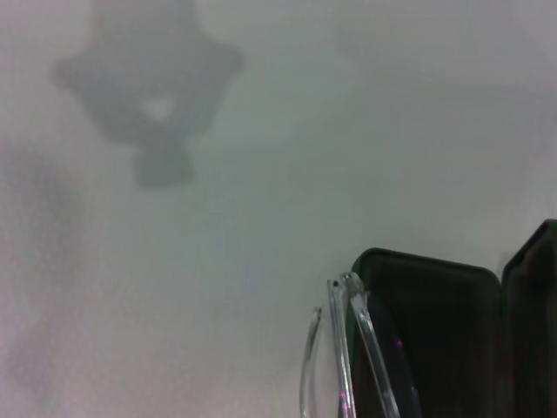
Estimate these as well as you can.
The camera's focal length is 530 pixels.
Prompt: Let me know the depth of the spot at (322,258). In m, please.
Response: 0.249 m

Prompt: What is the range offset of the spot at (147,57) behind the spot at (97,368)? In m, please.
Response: 0.055 m

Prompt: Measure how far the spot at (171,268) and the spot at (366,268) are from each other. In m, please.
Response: 0.090 m

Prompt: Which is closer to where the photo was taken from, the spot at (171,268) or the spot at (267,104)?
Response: the spot at (171,268)

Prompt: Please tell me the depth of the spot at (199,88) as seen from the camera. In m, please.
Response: 0.271 m

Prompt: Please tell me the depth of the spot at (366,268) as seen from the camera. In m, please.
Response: 0.248 m

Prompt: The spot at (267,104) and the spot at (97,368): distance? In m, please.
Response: 0.149 m

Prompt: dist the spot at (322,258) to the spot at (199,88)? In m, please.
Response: 0.107 m

